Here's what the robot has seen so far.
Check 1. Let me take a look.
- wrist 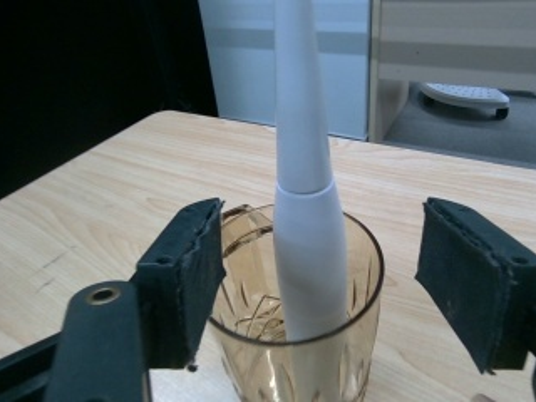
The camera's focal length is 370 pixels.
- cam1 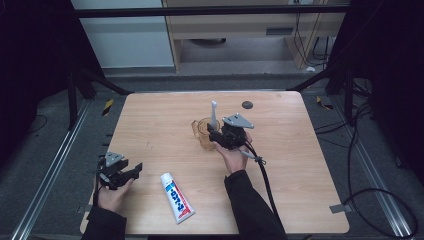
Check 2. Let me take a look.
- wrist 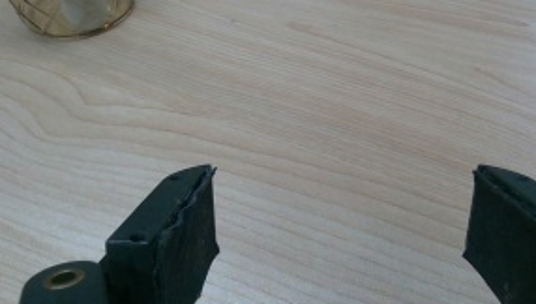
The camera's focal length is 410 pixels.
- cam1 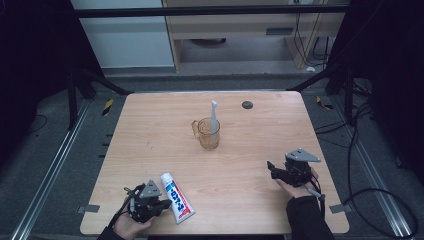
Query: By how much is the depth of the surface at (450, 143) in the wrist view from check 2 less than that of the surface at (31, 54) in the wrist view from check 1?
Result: 96.9 centimeters
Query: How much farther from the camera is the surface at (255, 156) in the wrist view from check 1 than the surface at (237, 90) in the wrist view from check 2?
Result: 19.4 centimeters
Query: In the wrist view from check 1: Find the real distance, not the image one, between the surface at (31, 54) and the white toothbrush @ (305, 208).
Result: 135.6 centimeters
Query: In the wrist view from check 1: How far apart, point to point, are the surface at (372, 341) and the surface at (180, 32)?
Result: 144.6 centimeters
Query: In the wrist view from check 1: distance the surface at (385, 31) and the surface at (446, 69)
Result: 23.4 centimeters
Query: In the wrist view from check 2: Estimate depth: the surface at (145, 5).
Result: 28.7 centimeters
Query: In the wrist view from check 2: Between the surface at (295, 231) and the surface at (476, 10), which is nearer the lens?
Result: the surface at (295, 231)
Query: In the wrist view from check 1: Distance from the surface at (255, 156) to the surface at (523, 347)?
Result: 36.5 centimeters
